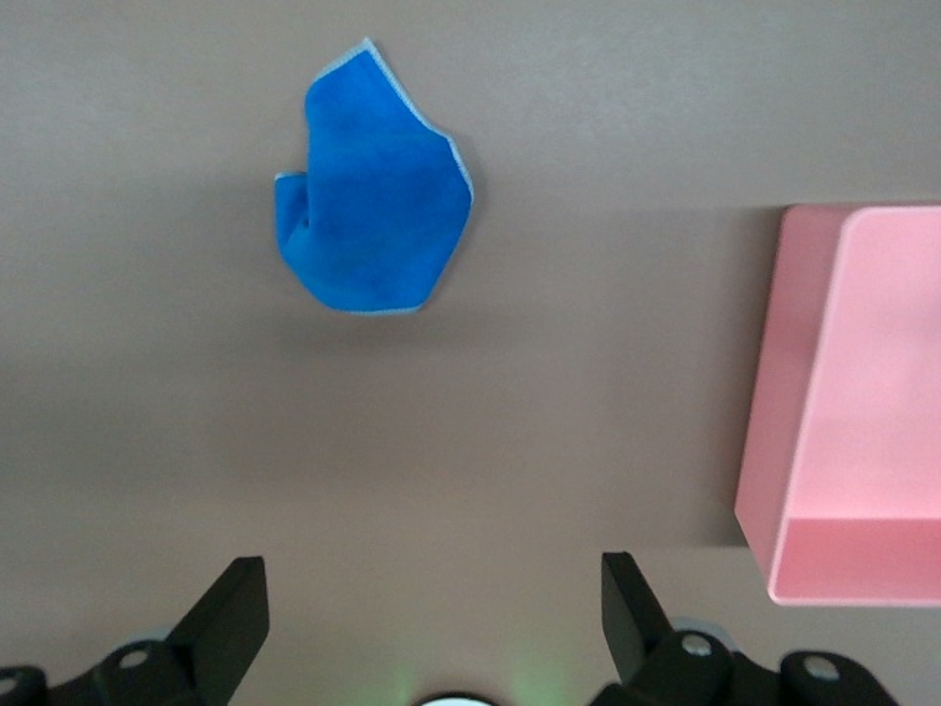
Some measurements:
> Left or right: which way must the jaws travel to line up with the blue cloth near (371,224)?
left
> Looking at the wrist camera feed, what's the up/down separation between the blue cloth and the gripper's pointing line? (Unit: mm) A rough figure will do.
128 up
> Approach-axis distance from fingertips to the blue cloth, please. (Unit: mm) A rough figure will do. Leave out the unit.
291
